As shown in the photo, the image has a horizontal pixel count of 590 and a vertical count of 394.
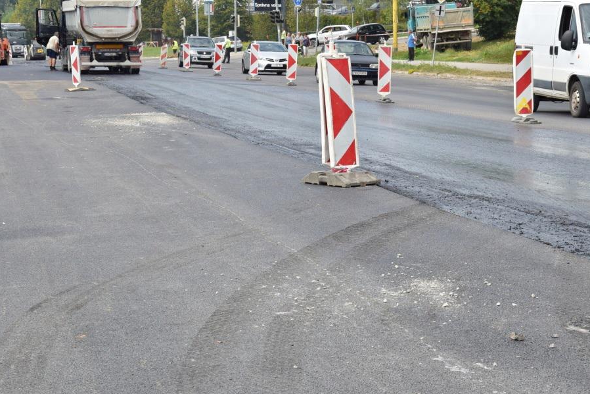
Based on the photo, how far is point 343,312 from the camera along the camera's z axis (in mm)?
5624

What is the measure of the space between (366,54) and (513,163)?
22.7m

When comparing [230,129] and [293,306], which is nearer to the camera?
[293,306]

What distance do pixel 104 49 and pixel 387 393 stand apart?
39.5m

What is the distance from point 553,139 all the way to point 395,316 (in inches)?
387

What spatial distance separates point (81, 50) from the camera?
138 ft

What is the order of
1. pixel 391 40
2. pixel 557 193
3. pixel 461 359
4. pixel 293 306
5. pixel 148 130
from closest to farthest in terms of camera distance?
pixel 461 359 < pixel 293 306 < pixel 557 193 < pixel 148 130 < pixel 391 40

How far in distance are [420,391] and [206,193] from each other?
5956 millimetres

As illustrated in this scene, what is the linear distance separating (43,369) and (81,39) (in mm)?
39489

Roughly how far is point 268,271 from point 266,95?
775 inches

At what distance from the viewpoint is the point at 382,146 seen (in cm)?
1401

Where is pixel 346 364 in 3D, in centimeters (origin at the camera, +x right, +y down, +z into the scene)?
(25, 80, 472)

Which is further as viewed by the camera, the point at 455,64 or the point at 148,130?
the point at 455,64

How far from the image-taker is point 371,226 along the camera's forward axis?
811cm

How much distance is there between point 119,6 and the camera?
141 feet

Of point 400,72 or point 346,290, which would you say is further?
point 400,72

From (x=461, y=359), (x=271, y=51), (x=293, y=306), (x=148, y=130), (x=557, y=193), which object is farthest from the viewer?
(x=271, y=51)

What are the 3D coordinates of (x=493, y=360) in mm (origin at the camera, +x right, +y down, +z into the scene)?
(963, 792, 4752)

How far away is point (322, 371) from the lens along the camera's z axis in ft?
15.2

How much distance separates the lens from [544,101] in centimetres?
2310

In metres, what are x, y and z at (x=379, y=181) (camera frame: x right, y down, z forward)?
(0.90, -0.17, 10.43)

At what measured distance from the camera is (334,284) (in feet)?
20.5

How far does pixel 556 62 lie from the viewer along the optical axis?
19432mm
